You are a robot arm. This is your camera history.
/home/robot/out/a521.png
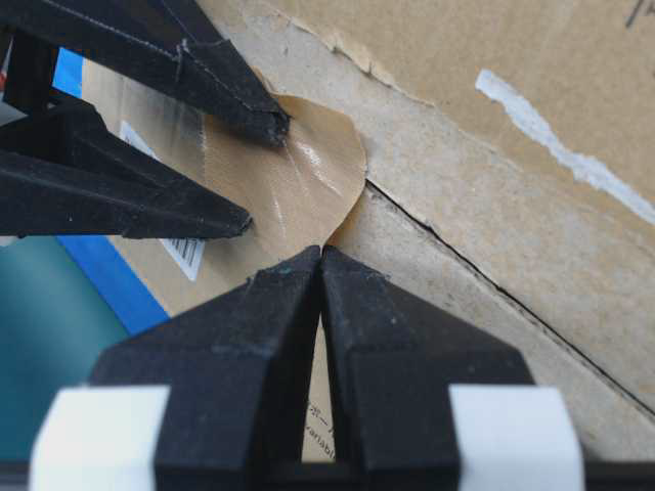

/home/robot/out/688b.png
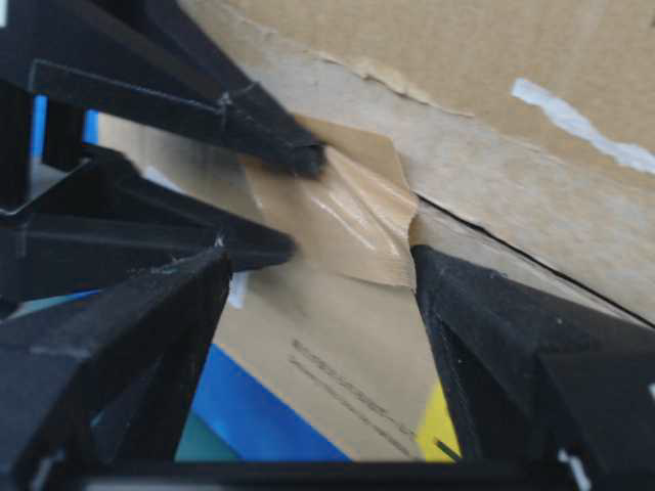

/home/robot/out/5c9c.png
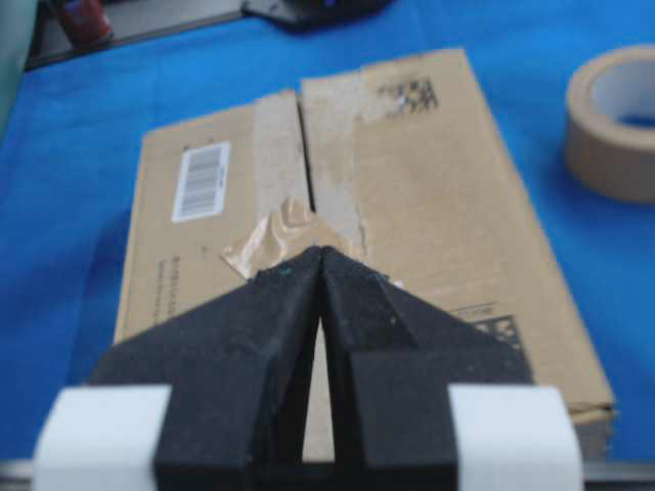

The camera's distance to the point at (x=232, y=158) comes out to 15 inches.
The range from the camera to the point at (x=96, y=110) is 25 inches.
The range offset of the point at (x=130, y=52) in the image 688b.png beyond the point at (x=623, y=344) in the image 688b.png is 2 inches.
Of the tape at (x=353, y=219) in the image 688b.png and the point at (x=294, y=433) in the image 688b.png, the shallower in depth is the tape at (x=353, y=219) in the image 688b.png.
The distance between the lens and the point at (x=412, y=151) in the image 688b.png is 6 inches.
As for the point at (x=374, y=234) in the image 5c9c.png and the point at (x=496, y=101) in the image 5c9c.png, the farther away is the point at (x=496, y=101) in the image 5c9c.png.
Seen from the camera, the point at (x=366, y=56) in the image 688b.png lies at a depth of 6 inches.
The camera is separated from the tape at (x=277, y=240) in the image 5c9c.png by 13 inches.
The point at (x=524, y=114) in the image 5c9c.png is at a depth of 19 inches.
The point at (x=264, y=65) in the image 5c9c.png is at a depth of 24 inches.
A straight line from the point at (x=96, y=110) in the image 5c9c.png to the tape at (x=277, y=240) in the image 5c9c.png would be 15 inches long.
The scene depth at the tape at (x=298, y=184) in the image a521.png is 6 inches.
